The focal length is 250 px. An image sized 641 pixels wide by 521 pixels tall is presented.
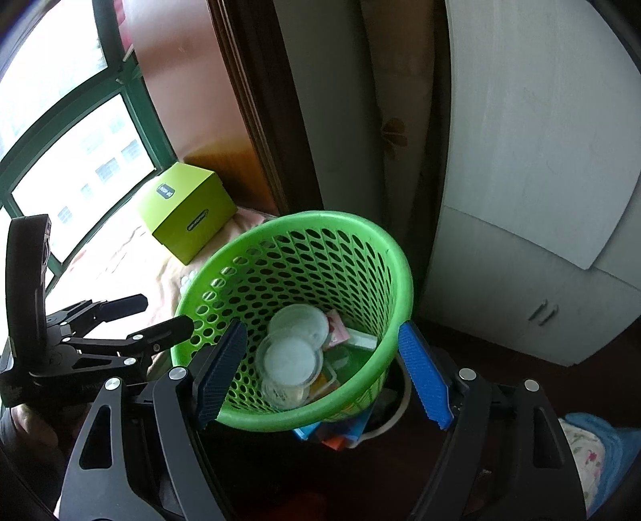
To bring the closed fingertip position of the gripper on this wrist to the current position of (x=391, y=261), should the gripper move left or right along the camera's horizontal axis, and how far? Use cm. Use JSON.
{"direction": "right", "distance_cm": 6.5}

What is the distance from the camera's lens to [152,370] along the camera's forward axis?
0.830ft

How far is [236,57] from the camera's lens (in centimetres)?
20.0

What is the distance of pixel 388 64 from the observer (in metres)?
0.363

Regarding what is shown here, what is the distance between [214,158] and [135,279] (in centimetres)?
28.0

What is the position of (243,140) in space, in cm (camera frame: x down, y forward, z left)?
(-16.1, 29.5, 10.8)

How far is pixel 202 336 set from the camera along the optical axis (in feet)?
0.906

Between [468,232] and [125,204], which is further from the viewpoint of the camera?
[125,204]

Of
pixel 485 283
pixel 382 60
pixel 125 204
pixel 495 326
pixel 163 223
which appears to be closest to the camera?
pixel 163 223

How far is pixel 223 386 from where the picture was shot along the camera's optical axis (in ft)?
0.262

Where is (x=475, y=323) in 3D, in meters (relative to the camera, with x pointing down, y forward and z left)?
(0.199, 0.642, -0.474)

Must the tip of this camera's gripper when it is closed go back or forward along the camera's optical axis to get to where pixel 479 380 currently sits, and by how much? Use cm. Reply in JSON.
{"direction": "back", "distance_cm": 6.5}

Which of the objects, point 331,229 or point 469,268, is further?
point 469,268

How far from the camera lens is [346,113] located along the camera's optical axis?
16.67 inches

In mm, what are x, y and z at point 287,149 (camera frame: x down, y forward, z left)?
(-157, 327, 51)

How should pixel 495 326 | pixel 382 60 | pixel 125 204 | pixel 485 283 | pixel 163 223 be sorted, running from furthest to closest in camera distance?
pixel 125 204, pixel 495 326, pixel 485 283, pixel 382 60, pixel 163 223

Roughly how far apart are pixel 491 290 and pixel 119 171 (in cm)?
128.1

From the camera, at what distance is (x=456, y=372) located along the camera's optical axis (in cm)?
7.2

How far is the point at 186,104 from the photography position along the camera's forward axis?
0.295 metres

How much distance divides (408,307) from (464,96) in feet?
1.081

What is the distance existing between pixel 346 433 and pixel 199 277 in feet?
1.249

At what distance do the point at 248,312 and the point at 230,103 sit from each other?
0.309 metres

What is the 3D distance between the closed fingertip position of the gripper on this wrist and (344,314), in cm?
31.7

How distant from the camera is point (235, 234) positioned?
0.377 meters

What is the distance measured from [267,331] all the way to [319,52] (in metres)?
0.469

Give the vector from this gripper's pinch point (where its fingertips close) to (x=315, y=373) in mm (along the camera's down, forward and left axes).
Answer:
(129, 203, 12)

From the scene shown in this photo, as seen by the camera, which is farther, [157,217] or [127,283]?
[127,283]
